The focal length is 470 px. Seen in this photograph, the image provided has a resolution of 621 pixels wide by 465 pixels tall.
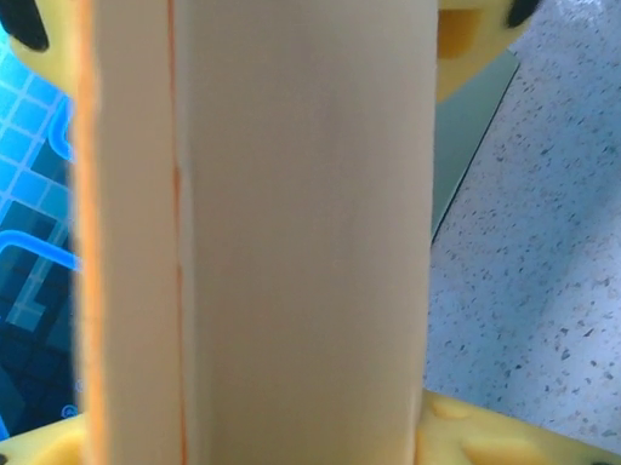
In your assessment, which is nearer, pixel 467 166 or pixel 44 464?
pixel 44 464

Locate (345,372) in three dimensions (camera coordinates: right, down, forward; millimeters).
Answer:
(5, 19, 65)

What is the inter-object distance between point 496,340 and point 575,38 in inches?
7.00

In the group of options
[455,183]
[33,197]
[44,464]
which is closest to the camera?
[44,464]

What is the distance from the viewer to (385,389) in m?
0.067

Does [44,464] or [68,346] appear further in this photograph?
[68,346]

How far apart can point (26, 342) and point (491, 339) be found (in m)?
0.548

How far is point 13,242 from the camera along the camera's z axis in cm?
54.0

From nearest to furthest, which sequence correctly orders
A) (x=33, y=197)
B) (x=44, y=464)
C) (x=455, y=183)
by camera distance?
1. (x=44, y=464)
2. (x=455, y=183)
3. (x=33, y=197)

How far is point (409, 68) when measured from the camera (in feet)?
0.209

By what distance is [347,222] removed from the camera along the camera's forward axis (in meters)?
0.063

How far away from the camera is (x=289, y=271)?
62 mm

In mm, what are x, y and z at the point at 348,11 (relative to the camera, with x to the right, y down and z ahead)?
(5, -28, 60)

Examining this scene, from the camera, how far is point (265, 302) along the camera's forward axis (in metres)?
0.061

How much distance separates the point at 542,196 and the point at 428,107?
0.639ft

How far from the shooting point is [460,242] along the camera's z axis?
272mm

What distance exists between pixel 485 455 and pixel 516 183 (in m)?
0.212

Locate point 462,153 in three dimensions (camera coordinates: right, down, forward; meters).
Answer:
(0.094, -0.049, 0.296)

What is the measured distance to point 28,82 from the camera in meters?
0.530

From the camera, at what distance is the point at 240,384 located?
6.1 cm

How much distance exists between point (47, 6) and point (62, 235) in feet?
1.810

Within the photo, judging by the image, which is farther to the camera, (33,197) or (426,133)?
(33,197)
